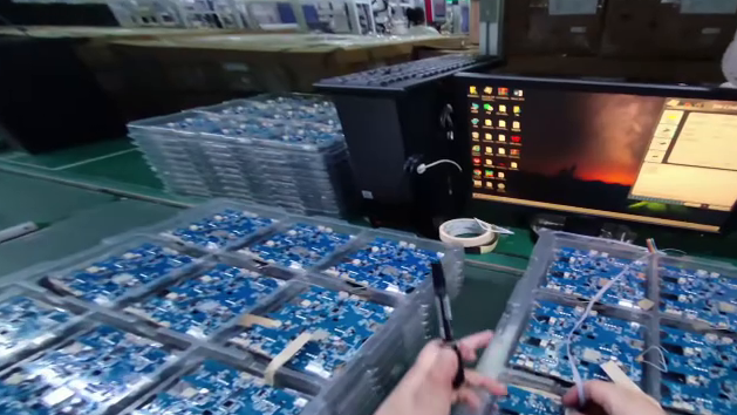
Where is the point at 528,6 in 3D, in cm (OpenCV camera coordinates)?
(33.5, -56.7, 74.4)

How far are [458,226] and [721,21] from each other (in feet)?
2.444

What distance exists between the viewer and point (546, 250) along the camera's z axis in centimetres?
50.5

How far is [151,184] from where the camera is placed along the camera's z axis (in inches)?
45.18

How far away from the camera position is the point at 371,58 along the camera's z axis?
117.2 cm

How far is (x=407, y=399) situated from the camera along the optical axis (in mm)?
248

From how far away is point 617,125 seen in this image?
43.1 centimetres

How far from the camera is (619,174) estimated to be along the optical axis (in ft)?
1.572

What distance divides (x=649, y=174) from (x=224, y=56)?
133.7cm

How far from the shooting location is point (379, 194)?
688mm

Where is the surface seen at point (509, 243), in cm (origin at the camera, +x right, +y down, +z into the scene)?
(25.8, 9.0, 65.3)

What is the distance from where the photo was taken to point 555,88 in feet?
1.480

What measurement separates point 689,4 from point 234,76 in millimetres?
1261

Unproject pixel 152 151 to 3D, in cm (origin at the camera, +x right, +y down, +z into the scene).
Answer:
(-42.6, -15.2, 96.7)

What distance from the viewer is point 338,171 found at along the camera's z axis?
747 millimetres
